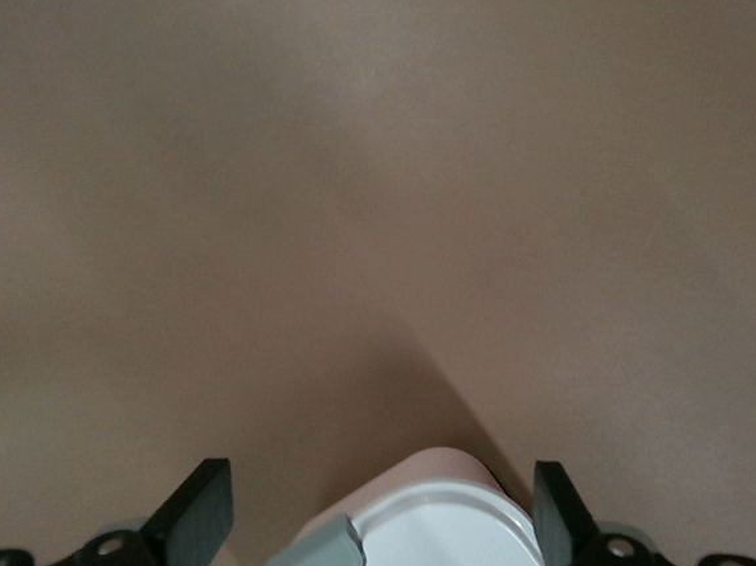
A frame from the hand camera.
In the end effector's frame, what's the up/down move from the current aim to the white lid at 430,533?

84 mm down

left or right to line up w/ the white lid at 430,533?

right

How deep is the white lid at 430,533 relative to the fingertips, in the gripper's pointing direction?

118 mm

